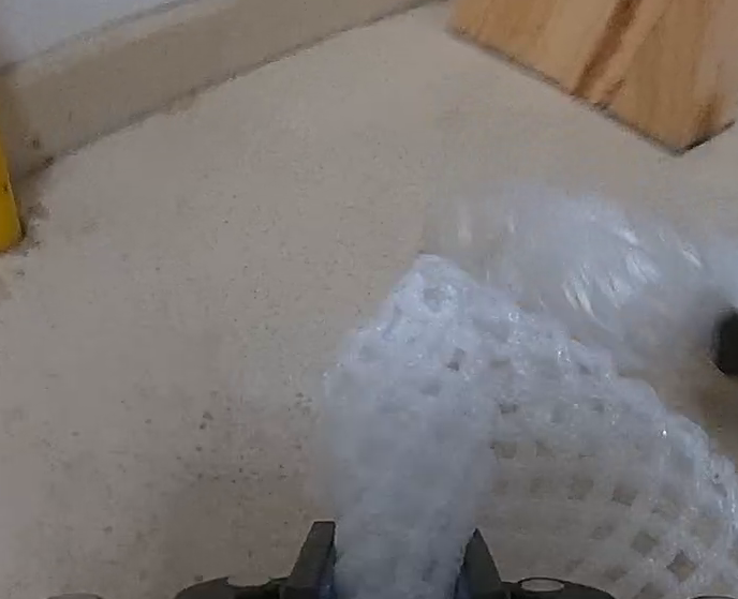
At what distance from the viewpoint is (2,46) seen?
0.274 m

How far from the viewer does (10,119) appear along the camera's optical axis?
280 millimetres

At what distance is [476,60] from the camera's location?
1.365 feet

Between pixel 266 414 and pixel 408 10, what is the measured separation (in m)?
0.318

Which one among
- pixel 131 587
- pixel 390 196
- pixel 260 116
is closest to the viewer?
pixel 131 587

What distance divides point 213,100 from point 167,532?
0.722 ft

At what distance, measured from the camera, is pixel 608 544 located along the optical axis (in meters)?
0.127

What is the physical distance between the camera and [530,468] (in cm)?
13.2

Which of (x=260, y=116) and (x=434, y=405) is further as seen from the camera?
(x=260, y=116)

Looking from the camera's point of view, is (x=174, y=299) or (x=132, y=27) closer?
(x=174, y=299)

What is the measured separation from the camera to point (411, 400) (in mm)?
132

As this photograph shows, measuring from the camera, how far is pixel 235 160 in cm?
31.5

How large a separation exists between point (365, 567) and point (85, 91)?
0.831 ft

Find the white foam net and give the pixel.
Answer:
(489, 463)

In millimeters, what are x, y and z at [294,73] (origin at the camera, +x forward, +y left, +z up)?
(378, 37, 110)

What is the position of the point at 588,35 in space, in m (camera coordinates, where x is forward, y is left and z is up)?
(0.376, -0.109, 0.134)

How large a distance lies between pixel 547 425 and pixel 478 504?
0.065ft

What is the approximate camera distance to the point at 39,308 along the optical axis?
242mm
